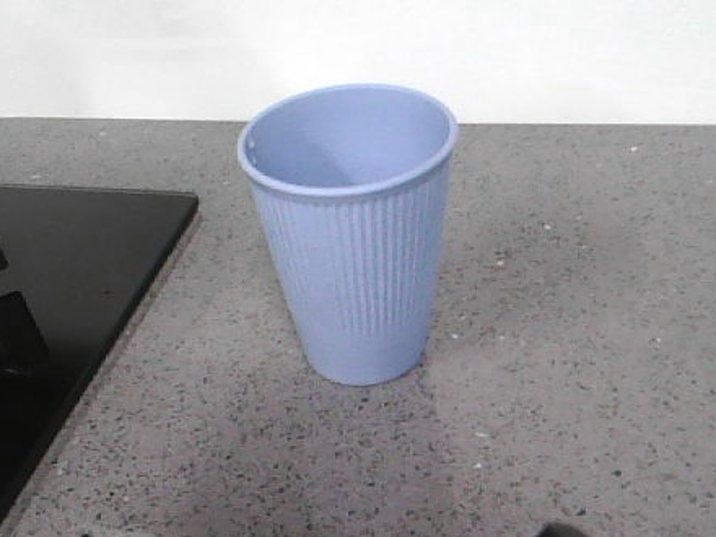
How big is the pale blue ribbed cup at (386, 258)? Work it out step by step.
True size ≈ 12.0 cm
Edges: (330, 88), (419, 356)
Size in pixels = √((419 − 330)² + (356 − 88)²) = 282 px
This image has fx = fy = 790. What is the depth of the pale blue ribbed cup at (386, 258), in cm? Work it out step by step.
Distance = focal length × true size ÷ size in pixels = 790 × 12.0 ÷ 282 = 33.6 cm
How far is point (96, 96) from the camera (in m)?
0.572
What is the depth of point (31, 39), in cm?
55.1
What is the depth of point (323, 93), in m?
0.330
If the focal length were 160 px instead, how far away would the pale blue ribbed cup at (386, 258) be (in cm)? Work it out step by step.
Distance = focal length × true size ÷ size in pixels = 160 × 12.0 ÷ 282 = 6.8 cm
